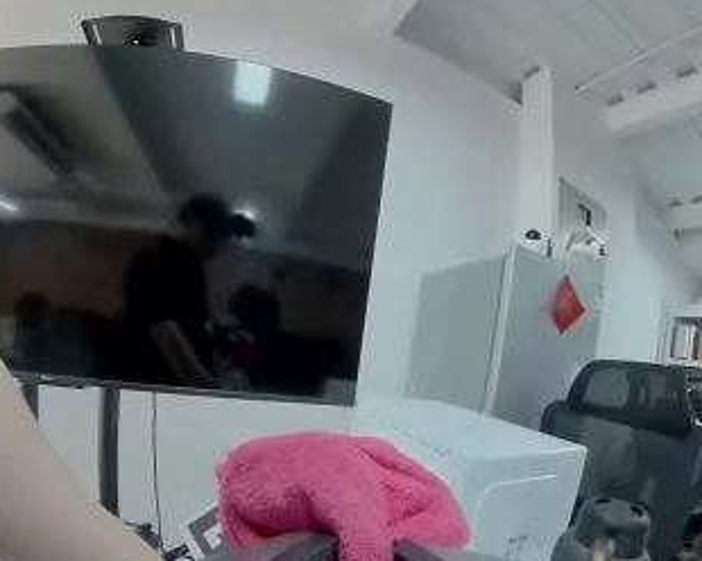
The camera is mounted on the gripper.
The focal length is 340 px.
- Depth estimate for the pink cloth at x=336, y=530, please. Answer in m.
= 0.09
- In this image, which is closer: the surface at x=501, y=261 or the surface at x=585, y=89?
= surface at x=501, y=261
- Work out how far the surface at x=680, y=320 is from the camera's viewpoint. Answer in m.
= 2.34
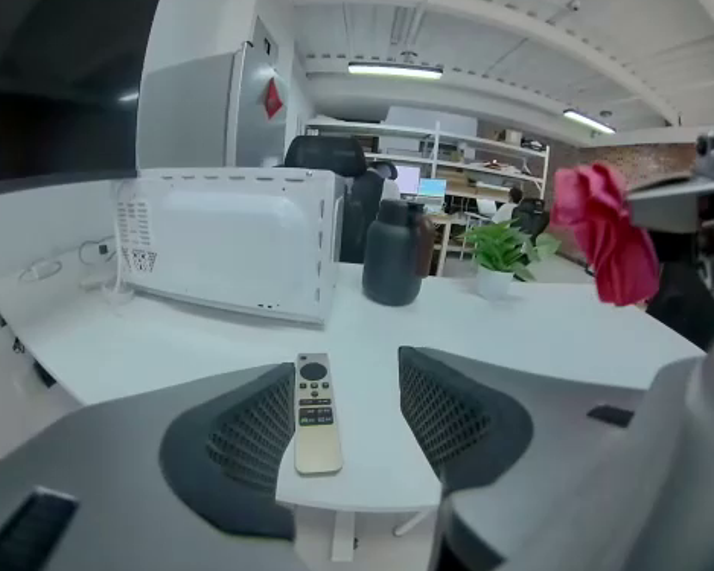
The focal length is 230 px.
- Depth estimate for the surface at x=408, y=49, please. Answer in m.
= 2.03
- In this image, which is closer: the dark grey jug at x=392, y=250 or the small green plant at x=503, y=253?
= dark grey jug
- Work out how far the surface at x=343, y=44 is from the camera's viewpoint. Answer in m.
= 2.03
